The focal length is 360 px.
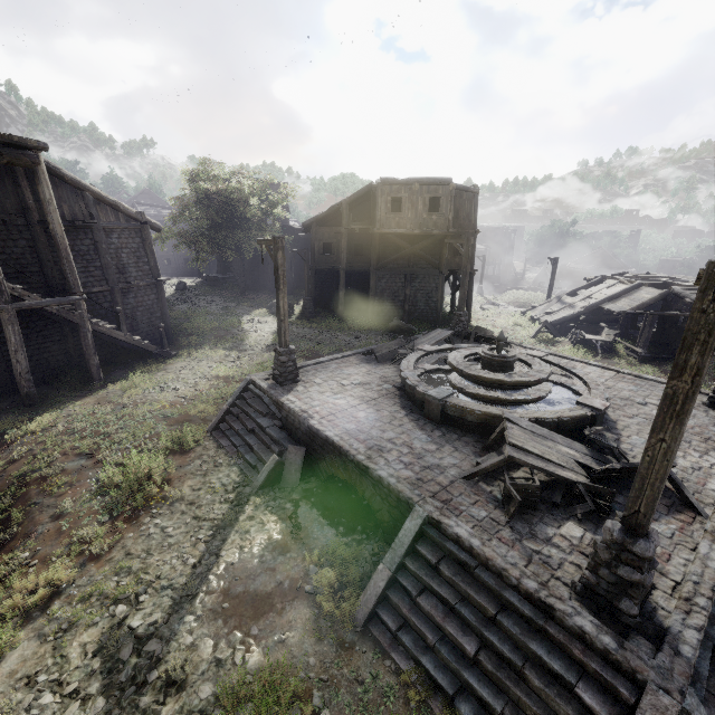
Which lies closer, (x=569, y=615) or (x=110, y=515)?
(x=569, y=615)

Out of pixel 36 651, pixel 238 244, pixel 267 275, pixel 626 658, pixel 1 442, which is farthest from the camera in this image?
pixel 267 275

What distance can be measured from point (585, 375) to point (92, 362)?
754 inches

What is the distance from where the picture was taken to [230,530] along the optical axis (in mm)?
8242

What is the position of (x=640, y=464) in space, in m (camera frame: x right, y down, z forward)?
(3.65, 1.38, 4.61)

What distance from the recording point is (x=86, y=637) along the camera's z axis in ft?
19.8

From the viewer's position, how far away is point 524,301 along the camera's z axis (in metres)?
40.1

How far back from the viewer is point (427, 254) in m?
25.5

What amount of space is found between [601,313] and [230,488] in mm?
31085

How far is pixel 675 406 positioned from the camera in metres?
4.23

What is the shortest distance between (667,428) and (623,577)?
2.17 m

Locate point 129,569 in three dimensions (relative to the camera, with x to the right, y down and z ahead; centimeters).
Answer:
(-464, 430, 726)

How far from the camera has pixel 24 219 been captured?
14.4 meters

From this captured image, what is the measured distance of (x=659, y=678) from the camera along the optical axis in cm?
425

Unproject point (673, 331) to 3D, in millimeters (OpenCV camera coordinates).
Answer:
(18801, -1564, 21297)

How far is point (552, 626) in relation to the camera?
5.02 metres

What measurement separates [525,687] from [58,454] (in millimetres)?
12712

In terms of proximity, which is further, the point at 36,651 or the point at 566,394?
the point at 566,394

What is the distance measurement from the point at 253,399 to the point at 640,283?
2597cm

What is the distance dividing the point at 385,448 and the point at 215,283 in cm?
3494

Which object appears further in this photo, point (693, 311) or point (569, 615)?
point (569, 615)

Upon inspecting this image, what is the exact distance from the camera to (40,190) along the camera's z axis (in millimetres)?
13109

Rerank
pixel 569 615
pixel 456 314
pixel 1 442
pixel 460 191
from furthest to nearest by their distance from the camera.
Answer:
pixel 460 191
pixel 456 314
pixel 1 442
pixel 569 615
